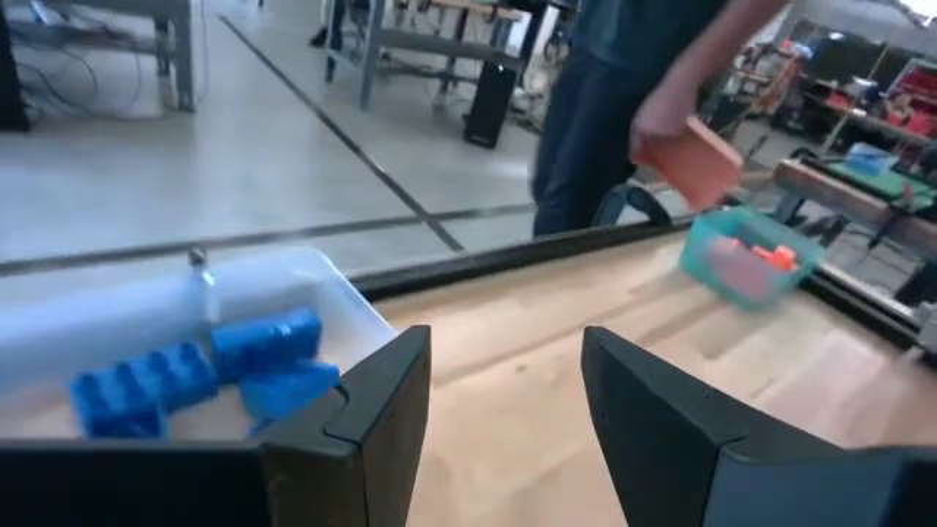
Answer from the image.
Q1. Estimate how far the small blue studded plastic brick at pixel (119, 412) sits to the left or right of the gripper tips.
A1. Just about 7.0 in to the left.

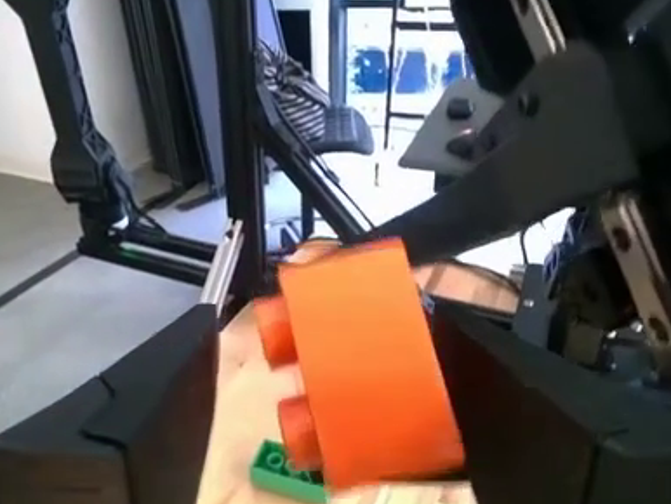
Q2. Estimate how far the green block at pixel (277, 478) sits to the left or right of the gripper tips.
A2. Just about 0.5 in to the left.

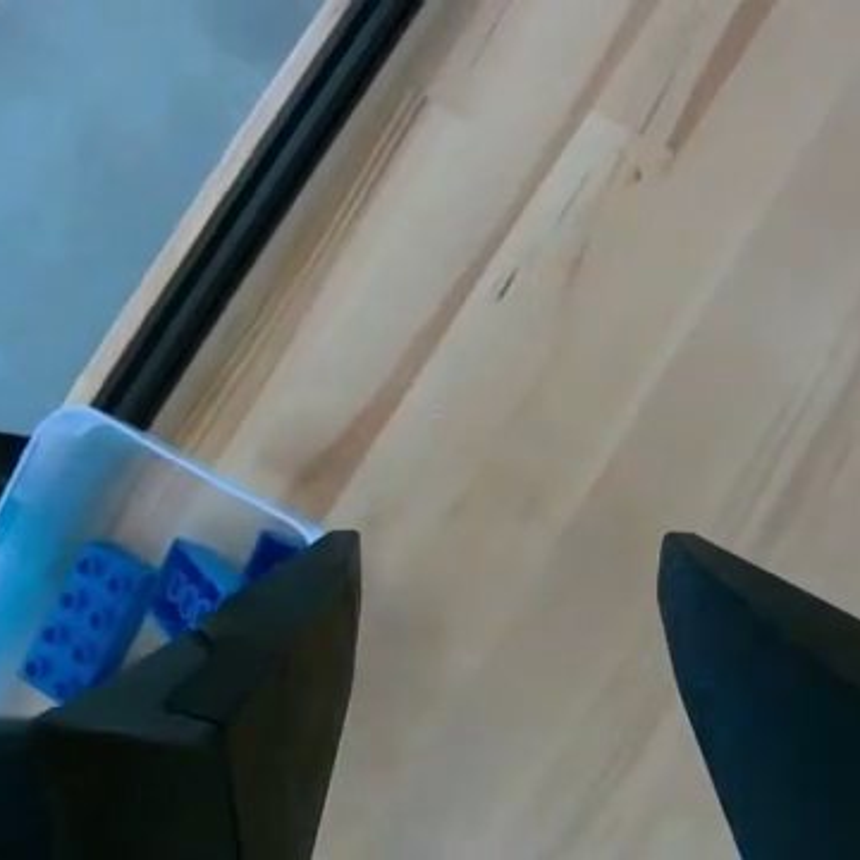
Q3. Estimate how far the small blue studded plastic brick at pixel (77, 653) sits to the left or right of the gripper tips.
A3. Just about 6.6 in to the left.

